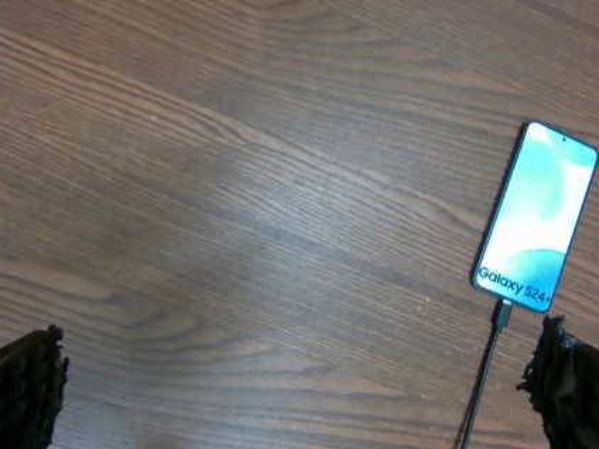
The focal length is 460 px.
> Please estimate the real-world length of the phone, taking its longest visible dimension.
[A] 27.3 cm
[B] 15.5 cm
B
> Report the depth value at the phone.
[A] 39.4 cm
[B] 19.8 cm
A
